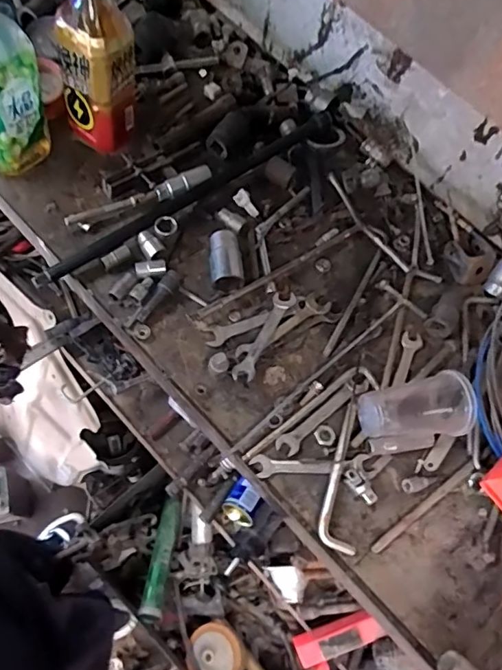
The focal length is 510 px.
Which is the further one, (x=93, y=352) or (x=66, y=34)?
(x=93, y=352)

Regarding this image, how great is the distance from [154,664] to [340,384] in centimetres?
106.0

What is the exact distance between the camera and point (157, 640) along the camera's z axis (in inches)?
43.69

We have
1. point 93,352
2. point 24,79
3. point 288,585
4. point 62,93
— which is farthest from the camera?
point 93,352

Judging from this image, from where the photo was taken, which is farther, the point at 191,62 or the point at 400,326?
the point at 191,62

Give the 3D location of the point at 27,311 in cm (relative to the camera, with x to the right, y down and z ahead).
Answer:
(-48.4, -4.7, 106.0)

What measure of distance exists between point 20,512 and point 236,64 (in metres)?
1.229

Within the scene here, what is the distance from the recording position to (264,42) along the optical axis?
92.6 cm

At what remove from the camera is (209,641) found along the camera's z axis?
45.41 inches

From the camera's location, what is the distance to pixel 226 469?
3.240 ft

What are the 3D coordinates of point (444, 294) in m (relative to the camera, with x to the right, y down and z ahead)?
(0.258, -0.049, 0.729)

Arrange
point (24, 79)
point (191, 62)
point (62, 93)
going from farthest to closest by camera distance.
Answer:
1. point (191, 62)
2. point (62, 93)
3. point (24, 79)

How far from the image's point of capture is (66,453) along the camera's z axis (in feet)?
3.974

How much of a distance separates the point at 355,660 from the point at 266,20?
44.37 inches

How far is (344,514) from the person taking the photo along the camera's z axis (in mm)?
584

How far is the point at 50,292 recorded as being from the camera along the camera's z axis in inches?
43.99

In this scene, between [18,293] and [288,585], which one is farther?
[18,293]

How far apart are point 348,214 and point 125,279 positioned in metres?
0.339

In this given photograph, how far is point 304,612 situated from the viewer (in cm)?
90.2

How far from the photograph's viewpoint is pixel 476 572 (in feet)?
1.911

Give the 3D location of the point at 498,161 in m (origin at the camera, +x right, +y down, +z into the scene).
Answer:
(0.334, -0.231, 0.766)

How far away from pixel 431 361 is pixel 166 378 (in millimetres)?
344

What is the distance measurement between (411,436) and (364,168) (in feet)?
1.318
